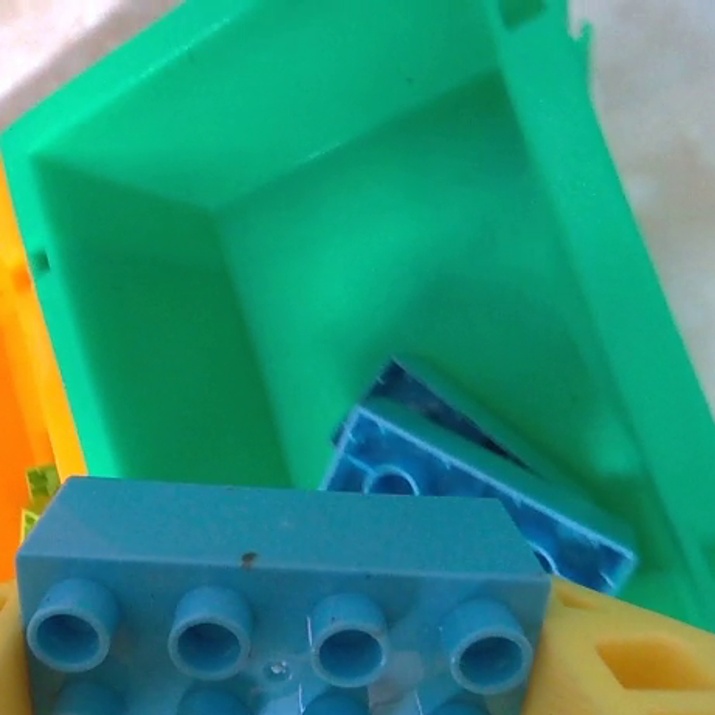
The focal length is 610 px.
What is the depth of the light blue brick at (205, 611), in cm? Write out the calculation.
True size ~ 6.0 cm
Edges: (20, 611), (545, 611)
Size in the image = 545 - 20 = 525 px
Distance from the camera = focal length * true size / size in the image = 610 * 6.0 / 525 = 7.0 cm
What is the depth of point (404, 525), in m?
0.076
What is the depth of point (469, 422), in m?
0.156
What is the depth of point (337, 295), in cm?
19.3
